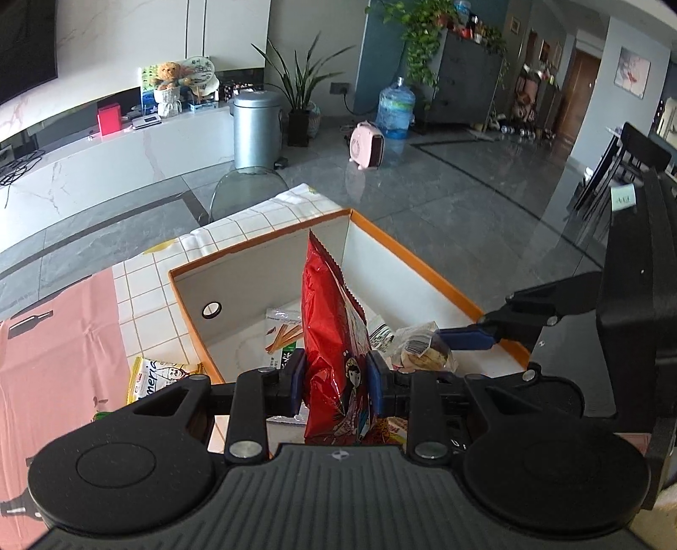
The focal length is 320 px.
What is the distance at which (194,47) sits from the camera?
3.894 feet

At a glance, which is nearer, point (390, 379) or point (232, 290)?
point (390, 379)

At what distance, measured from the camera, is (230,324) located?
33.6cm

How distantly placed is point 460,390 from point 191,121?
1641mm

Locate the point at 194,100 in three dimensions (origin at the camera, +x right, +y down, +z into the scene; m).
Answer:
(-0.769, -0.966, 1.331)

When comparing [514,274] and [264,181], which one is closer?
[514,274]

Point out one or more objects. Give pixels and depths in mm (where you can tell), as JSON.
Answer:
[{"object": "yellow snack packet", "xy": [159, 377], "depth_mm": 273}, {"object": "orange-rimmed white box", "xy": [427, 270], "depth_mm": 301}, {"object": "clear chair", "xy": [246, 185]}, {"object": "red snack bag", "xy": [334, 339], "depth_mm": 127}]

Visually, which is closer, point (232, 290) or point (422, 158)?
point (232, 290)

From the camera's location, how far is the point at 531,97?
11.197ft

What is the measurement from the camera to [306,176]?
4.994 ft

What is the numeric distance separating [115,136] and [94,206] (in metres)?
0.358

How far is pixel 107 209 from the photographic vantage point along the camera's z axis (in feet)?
3.826

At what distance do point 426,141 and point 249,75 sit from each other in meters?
1.430

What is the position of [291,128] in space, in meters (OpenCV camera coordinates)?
(-0.292, -0.943, 1.745)

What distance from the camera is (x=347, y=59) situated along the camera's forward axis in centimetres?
182.0

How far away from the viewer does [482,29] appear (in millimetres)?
2023

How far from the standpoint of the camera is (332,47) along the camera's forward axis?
1.686 m

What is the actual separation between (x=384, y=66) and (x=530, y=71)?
123.50 inches
